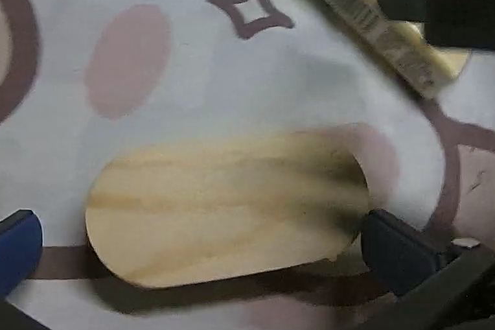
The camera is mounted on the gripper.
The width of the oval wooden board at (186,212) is 0.04 metres.
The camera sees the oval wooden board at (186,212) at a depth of 0.13 metres.
